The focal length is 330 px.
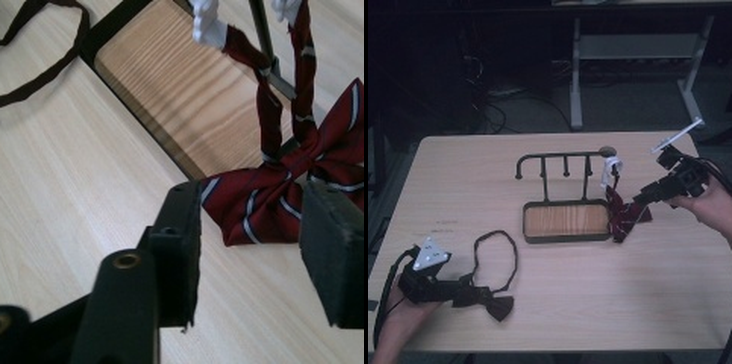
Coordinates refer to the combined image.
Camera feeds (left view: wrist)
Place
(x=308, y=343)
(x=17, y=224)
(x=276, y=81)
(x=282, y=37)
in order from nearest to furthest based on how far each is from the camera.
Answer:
(x=308, y=343), (x=276, y=81), (x=282, y=37), (x=17, y=224)

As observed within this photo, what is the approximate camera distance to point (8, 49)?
369mm

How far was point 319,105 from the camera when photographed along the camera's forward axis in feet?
0.810

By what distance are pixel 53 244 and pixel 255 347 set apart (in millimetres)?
182

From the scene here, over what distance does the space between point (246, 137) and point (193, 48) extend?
0.097 m

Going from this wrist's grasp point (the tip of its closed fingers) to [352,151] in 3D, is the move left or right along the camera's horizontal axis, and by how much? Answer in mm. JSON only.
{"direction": "right", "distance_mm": 93}

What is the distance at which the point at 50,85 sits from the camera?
0.337 meters

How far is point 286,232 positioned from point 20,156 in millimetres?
252

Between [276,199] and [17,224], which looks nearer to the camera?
[276,199]

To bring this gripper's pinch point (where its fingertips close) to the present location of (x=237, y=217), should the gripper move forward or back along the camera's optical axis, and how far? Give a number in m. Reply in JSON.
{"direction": "forward", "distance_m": 0.111}

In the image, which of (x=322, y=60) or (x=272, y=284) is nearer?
(x=272, y=284)

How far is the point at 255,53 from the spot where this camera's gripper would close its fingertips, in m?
0.068

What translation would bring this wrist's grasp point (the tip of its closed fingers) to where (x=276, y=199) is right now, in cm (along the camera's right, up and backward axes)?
(4.1, -0.5, -10.2)

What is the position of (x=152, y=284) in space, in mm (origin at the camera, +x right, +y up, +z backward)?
(-5, -19, -63)

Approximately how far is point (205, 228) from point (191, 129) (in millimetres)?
79

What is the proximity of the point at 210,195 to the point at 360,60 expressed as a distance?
0.544ft

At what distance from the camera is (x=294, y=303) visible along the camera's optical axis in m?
0.218

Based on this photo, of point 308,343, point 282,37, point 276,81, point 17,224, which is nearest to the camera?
point 308,343

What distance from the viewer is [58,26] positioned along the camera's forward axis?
35.5 cm

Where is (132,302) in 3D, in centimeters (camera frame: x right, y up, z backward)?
(-0.8, -2.1, -5.8)

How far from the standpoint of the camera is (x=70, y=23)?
0.351m

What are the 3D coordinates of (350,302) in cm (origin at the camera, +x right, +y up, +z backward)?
(3.7, -2.7, -6.8)

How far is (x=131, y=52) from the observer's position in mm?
305

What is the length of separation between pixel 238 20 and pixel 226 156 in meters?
0.132

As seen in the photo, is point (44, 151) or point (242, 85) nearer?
point (242, 85)

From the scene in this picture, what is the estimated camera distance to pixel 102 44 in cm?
31.6

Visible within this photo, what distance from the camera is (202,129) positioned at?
263 millimetres
